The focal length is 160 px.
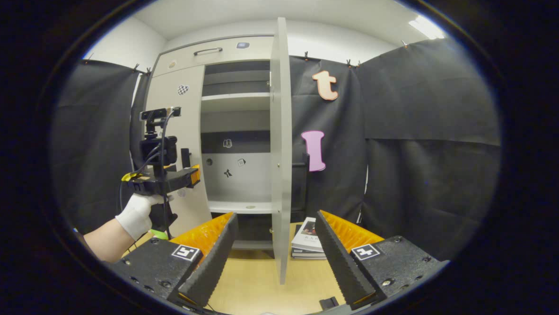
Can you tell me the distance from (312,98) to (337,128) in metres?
0.308

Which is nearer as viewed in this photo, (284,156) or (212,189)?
(284,156)

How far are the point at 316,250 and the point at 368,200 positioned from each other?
0.772m

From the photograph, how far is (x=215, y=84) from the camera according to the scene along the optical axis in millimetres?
662

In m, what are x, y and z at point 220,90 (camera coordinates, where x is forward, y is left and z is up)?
(0.670, 0.304, 0.391)

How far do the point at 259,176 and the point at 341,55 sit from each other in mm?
1374

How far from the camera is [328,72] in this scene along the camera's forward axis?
3.267 ft

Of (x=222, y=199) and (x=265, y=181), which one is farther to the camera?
(x=265, y=181)

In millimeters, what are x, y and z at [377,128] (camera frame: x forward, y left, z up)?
(926, -723, 237)

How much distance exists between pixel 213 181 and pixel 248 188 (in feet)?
0.684

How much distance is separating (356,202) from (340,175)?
1.123 ft

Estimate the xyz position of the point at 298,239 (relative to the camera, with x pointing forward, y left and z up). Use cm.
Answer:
(60.0, -9.2, -42.9)

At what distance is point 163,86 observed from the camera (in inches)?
15.02

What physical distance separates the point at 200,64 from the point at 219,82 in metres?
0.240

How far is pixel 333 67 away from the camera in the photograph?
39.30 inches

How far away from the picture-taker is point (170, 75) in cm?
37.9

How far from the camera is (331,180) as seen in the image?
3.562 ft

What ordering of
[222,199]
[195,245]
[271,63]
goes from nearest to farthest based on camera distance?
1. [195,245]
2. [271,63]
3. [222,199]

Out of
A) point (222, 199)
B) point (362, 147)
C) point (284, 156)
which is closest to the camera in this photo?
point (284, 156)

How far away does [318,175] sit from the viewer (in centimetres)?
106.8

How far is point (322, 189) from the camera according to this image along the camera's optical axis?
1086mm

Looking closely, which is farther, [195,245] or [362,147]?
[362,147]

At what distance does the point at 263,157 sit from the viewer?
2.712 ft
